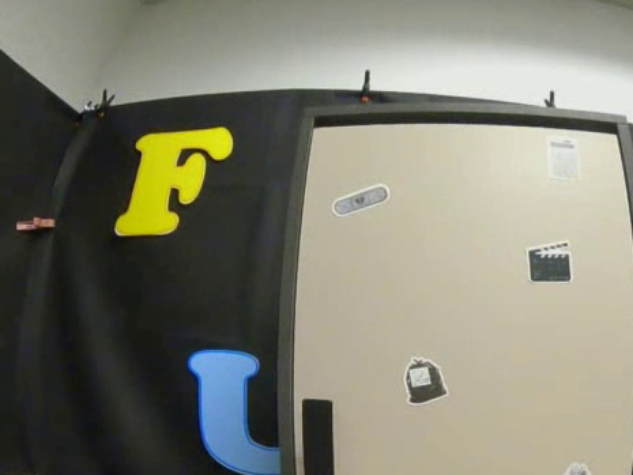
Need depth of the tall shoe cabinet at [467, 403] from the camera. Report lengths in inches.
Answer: 14.6in
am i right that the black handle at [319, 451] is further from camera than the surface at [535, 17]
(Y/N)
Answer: N
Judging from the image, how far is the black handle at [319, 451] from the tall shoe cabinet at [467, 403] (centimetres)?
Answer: 15.8cm
